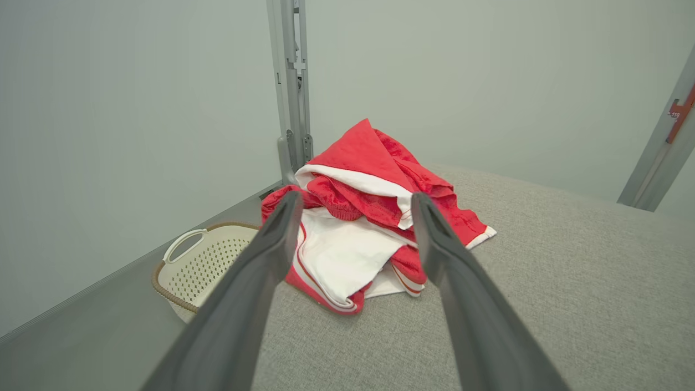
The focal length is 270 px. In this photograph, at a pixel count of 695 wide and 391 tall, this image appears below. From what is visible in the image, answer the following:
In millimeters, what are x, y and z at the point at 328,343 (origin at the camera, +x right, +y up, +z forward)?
(-16, -126, 233)

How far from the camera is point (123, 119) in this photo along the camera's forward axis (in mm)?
565

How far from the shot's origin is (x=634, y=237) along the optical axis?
0.32 meters

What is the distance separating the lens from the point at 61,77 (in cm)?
46.0

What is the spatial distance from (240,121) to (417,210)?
2.718 feet

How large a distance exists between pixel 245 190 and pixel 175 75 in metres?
0.41

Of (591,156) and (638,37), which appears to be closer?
(638,37)

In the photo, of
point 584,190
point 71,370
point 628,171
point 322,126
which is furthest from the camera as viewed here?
point 322,126

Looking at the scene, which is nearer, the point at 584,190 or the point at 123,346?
the point at 123,346

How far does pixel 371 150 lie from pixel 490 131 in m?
0.56

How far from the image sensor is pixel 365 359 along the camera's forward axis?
221 mm

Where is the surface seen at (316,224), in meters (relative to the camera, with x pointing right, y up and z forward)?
(-0.036, -0.034, 0.315)

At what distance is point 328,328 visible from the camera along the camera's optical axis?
244 mm

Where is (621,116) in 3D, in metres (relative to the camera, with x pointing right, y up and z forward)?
(0.616, 0.177, 0.576)

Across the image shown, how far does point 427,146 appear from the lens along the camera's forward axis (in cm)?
84.2

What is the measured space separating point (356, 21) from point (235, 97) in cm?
42.0

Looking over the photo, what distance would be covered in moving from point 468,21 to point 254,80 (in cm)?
61.1

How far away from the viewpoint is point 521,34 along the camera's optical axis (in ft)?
1.98

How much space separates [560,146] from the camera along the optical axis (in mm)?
662

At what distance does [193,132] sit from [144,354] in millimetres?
520

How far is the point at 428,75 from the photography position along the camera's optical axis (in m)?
0.75

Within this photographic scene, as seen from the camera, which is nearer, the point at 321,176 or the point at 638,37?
the point at 321,176

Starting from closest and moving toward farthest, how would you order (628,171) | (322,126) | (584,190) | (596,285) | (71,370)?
1. (596,285)
2. (71,370)
3. (628,171)
4. (584,190)
5. (322,126)
